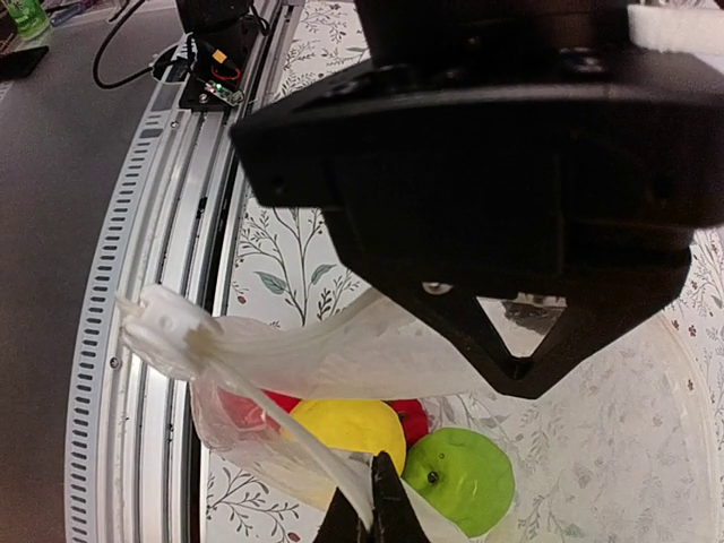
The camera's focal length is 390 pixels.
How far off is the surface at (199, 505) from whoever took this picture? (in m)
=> Approx. 0.270 m
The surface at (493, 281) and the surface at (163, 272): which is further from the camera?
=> The surface at (163, 272)
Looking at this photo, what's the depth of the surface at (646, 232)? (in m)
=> Approx. 0.046 m
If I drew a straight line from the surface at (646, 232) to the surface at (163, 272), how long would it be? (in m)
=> Approx. 0.377 m
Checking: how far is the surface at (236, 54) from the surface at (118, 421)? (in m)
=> Approx. 0.434 m
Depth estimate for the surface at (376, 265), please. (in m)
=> Approx. 0.072 m
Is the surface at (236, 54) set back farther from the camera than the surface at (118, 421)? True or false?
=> True
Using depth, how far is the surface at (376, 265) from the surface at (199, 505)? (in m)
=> Approx. 0.319 m
